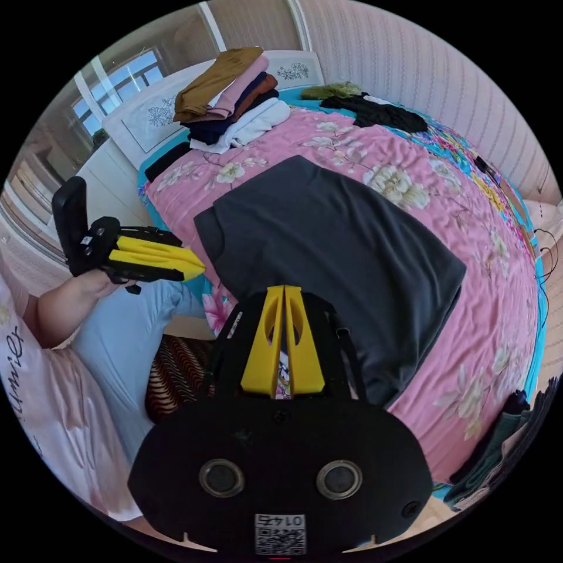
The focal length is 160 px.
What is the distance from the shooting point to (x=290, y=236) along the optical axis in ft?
0.77

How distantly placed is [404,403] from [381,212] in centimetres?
27.1

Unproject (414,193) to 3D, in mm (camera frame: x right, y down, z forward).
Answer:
(270, -191, 236)

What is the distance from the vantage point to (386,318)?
0.582 ft

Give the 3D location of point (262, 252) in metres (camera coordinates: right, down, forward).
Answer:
(-0.030, -0.051, 0.236)

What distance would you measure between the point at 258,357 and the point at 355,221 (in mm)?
237

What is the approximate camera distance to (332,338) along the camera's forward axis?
77 millimetres

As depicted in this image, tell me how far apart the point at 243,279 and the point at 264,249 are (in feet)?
0.17

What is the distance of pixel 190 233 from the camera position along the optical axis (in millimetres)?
291

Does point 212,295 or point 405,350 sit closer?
point 405,350

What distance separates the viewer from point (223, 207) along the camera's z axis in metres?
0.27

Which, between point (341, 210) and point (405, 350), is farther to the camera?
point (341, 210)

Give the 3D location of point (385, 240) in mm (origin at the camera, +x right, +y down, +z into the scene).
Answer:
(148, -68, 205)

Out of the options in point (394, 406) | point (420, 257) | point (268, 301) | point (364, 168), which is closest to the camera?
point (268, 301)

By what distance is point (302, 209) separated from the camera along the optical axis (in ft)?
0.81

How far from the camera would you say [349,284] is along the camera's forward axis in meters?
0.20

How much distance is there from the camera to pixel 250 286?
227mm

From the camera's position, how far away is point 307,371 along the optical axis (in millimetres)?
63

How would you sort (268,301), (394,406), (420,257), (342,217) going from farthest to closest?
(342,217), (420,257), (394,406), (268,301)

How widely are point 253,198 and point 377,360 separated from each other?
0.32 meters

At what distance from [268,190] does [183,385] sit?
440mm

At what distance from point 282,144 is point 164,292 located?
47.5 cm

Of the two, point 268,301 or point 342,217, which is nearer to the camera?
point 268,301
